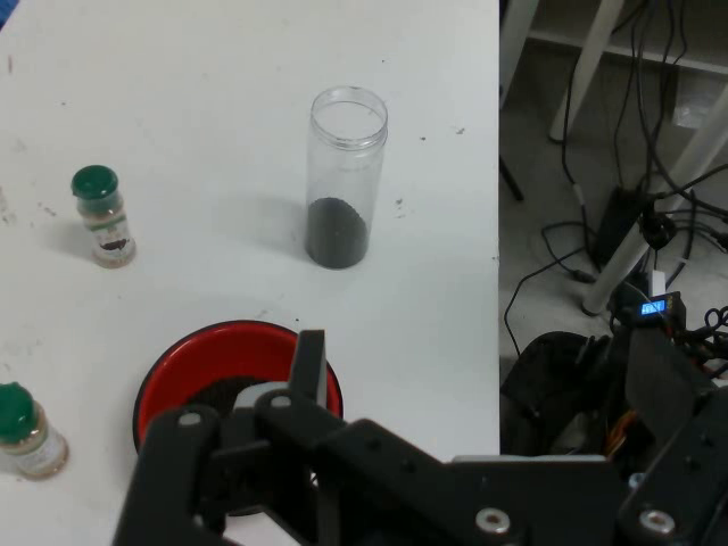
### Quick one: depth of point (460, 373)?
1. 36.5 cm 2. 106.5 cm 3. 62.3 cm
3

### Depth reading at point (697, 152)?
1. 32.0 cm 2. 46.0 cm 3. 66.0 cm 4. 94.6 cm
4

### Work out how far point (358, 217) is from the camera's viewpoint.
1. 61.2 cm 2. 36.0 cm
1

